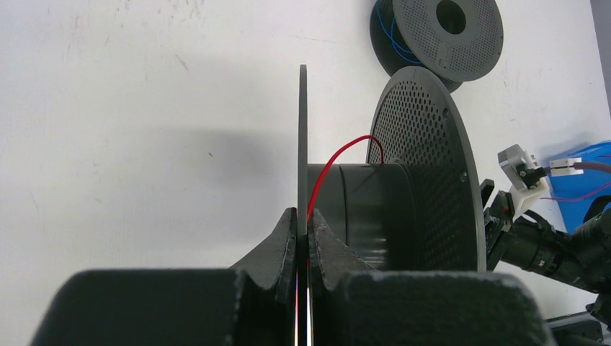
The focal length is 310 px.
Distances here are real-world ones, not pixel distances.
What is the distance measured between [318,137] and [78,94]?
28.8cm

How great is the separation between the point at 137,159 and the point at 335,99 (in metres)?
0.268

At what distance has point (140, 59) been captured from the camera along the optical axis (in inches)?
14.66

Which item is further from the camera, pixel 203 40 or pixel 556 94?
pixel 556 94

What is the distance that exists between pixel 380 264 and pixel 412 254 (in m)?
0.019

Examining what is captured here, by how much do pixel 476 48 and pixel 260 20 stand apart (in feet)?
1.036

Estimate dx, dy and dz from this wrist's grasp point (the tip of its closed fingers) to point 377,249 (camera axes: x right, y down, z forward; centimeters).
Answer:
(3.8, 2.1, 1.9)

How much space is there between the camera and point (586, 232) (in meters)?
0.312

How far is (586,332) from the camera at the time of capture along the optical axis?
0.523 metres

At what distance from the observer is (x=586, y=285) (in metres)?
0.337

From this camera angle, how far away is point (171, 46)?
38.6cm

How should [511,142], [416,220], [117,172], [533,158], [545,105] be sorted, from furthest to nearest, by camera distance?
[545,105], [511,142], [117,172], [533,158], [416,220]

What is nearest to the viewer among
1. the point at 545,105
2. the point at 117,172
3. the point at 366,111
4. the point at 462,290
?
the point at 462,290

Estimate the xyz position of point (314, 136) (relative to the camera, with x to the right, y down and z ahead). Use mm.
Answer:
(6, -55, 431)

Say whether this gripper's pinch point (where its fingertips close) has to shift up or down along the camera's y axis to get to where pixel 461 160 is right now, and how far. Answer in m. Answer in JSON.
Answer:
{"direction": "up", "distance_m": 0.025}

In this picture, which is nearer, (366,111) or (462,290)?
(462,290)

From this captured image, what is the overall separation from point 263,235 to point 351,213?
0.792ft

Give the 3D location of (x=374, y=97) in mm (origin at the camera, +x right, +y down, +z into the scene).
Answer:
(97, -118, 469)

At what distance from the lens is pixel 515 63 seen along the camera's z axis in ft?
1.889

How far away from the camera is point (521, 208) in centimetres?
34.1

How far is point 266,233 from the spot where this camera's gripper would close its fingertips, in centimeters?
25.6

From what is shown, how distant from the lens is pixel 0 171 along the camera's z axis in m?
0.317

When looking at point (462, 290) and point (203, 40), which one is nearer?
point (462, 290)

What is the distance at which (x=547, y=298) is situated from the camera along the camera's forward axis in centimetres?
52.7

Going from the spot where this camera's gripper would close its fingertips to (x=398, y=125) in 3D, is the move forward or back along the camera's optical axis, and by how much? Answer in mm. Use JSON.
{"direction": "forward", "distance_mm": 44}

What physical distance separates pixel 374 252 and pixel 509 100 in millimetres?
540

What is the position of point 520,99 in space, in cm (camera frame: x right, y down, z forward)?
(38.7, -14.1, 56.9)
